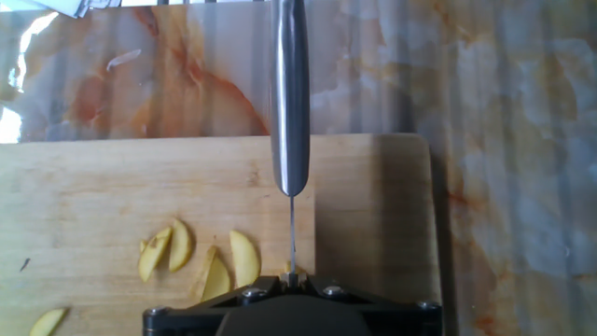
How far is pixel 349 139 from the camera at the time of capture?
31.7cm

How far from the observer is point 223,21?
352 millimetres

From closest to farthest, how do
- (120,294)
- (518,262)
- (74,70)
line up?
(120,294) < (518,262) < (74,70)

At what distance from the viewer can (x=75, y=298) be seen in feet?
0.972

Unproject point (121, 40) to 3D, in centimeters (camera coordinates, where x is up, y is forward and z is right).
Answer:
(10.2, 34.8, -14.8)

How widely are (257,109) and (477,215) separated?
190mm

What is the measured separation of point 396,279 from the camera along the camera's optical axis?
0.300 metres

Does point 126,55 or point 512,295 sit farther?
point 126,55

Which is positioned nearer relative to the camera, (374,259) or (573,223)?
(374,259)

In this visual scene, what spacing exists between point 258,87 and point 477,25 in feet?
0.617

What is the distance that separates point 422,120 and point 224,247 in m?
0.182

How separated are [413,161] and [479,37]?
4.94 inches

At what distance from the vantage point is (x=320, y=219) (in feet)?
1.005

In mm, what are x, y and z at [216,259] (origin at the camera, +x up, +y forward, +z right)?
(-67, 299, -60)

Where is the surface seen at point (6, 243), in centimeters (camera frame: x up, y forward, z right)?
(-5.7, 30.3, -21.2)

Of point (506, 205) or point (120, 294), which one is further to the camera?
point (506, 205)

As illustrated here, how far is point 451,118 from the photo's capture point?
338mm

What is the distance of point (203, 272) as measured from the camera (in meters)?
0.296

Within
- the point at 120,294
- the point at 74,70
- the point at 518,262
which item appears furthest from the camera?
the point at 74,70

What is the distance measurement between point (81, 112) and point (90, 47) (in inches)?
2.19

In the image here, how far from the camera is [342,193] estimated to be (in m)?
0.310

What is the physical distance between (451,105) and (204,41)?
20.8 cm

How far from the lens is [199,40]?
0.349 m
